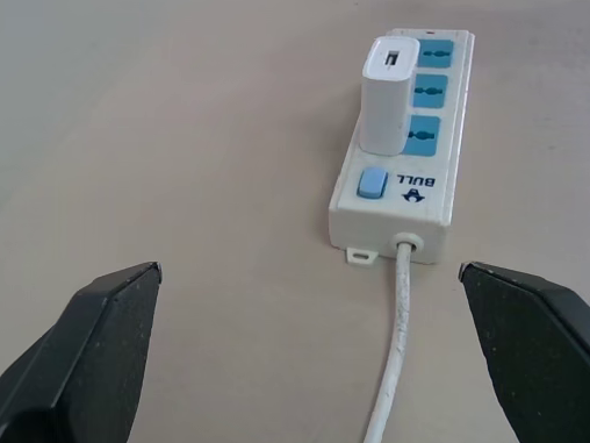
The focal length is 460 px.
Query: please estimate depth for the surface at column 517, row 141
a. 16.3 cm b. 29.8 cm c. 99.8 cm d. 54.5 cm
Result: b
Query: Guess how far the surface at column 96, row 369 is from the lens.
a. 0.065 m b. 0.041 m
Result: a
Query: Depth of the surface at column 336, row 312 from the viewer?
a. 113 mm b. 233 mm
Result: b
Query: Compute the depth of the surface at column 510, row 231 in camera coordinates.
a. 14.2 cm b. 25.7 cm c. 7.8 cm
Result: b
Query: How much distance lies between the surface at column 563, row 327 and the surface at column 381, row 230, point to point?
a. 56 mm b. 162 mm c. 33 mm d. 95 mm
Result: b
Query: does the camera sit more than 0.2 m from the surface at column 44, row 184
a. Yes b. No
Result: a
